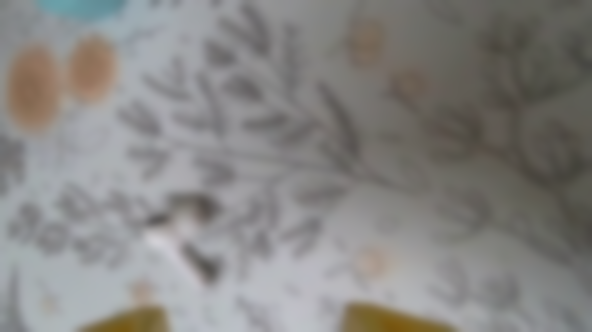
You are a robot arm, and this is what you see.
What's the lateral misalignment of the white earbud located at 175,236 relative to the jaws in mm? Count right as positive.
-28
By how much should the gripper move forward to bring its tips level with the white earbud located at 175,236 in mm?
66
